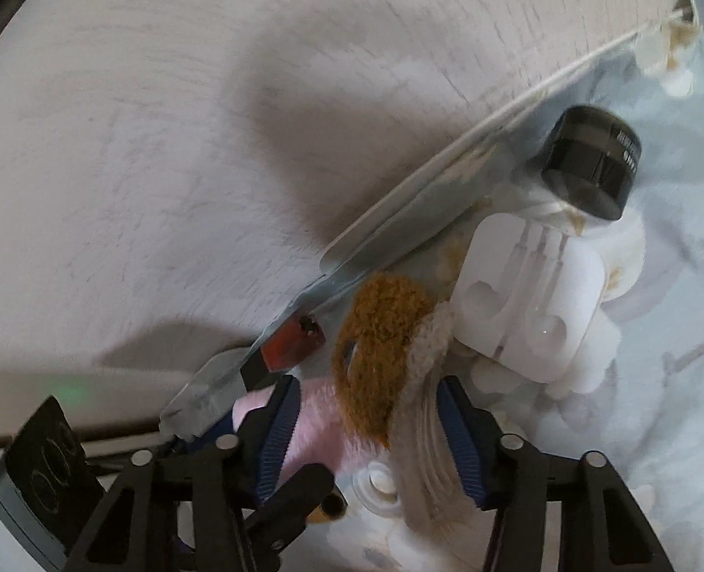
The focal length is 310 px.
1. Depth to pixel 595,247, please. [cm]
10
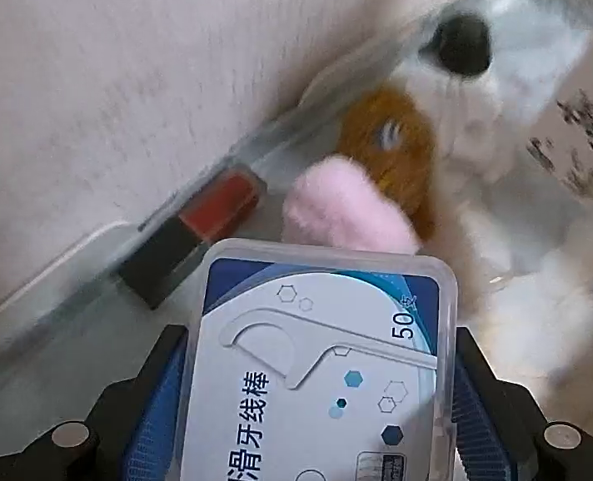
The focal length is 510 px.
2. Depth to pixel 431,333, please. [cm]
10
